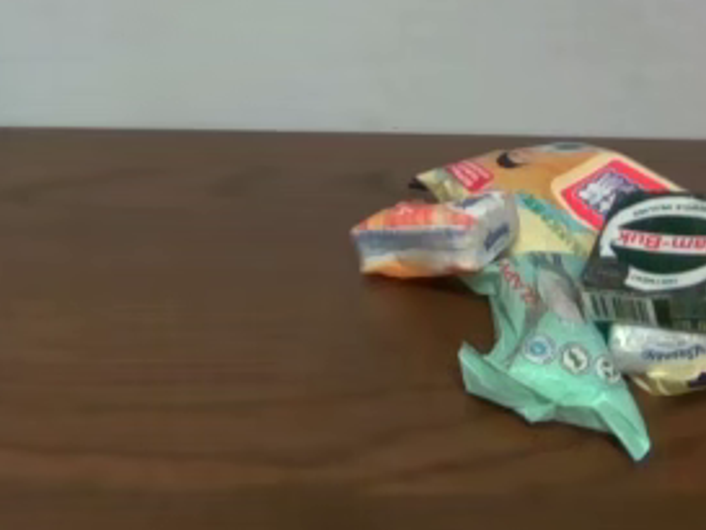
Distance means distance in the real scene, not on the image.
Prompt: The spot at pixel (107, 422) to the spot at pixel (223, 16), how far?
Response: 32.7 centimeters

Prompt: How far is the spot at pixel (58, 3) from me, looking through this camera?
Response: 55.0 centimeters

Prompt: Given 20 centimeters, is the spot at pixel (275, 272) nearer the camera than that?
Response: No

